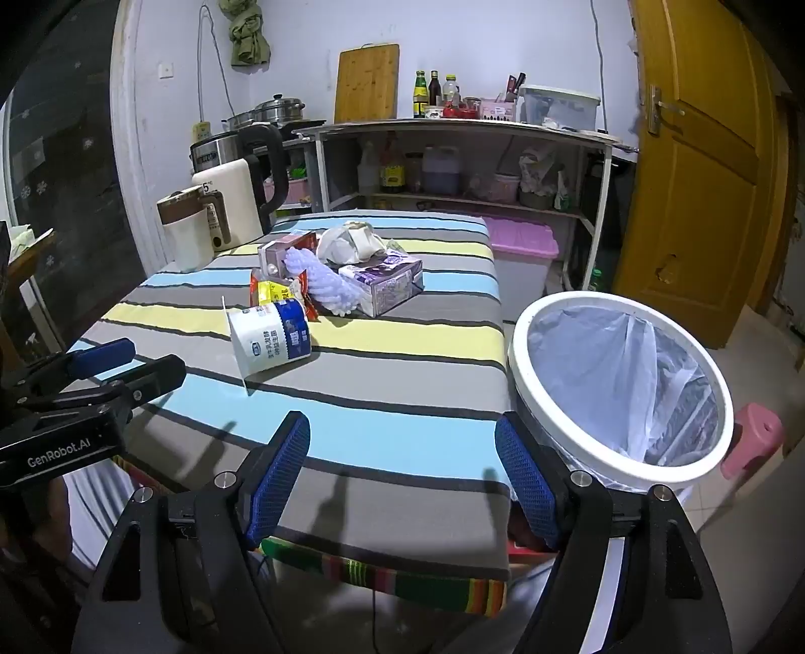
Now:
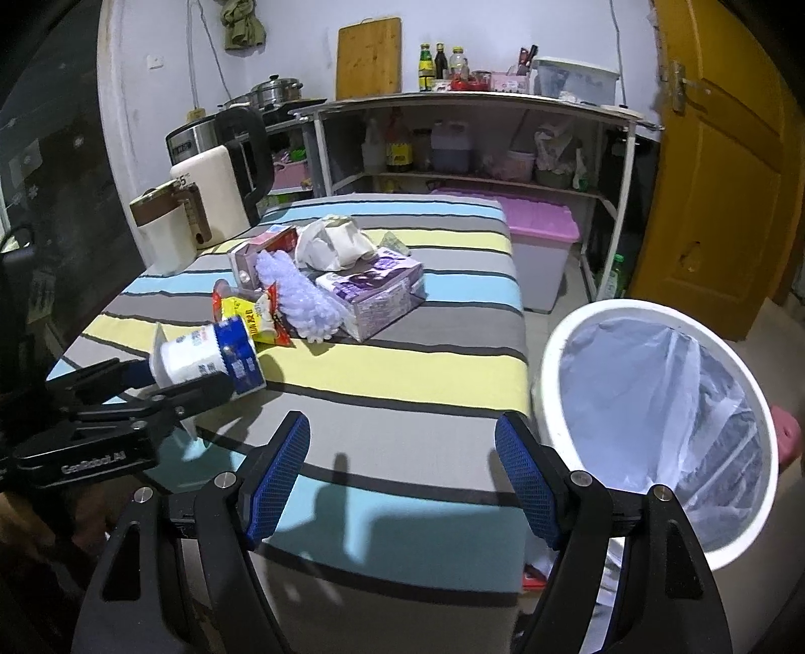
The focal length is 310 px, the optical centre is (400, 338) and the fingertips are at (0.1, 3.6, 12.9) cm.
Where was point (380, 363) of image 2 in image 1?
[388, 333]
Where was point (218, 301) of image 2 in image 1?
[255, 284]
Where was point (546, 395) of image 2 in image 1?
[519, 361]
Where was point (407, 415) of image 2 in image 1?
[412, 365]
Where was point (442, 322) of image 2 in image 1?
[437, 304]
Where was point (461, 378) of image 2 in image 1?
[452, 343]
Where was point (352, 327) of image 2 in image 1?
[367, 306]
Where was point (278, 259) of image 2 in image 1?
[305, 254]
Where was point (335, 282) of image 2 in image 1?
[355, 271]
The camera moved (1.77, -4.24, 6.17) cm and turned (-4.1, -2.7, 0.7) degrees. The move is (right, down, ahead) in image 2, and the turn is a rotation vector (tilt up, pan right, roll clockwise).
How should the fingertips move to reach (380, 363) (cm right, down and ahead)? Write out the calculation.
In image 1: (388, 333)
Lens distortion: small
Corrected for the turn = (388, 333) rotated by (4.1, 2.7, -0.7) degrees = (402, 311)
Disparity in y = 311 - 363 = -52 px
Pixels from centre = 311 - 338 = -27 px
Depth = (focal length * move down - pixels from centre * move ahead) / disparity = (310 * (-4.24) - (-27) * 6.17) / (-52) = (-1314.4 - (-166.59)) / (-52) = -1147.81 / (-52) = 22.1 cm
Right of the camera = (x - centre x) * depth / focal length = (380 - 400) * 22.1 / 310 = -1.4 cm
Down from the camera = (y - centre y) * depth / focal length = (363 - 338) * 22.1 / 310 = 1.8 cm
Offset = (right, down, depth) - fingertips = (-1.4, 1.8, 22.1) - (0.1, 3.6, 12.9) = (-1.5, -1.8, 9.2) cm
Between the fingers? no
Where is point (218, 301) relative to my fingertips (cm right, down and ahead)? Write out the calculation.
In image 1: (255, 284)
Lens distortion: too large to triangulate
Depth: about 22.4 cm
Right of the camera: about -15.0 cm
Down from the camera: about -3.0 cm
Offset = (right, down, depth) - fingertips = (-15.0, -3.0, 22.4) - (0.1, 3.6, 12.9) = (-15.1, -6.6, 9.5) cm
Between the fingers? no
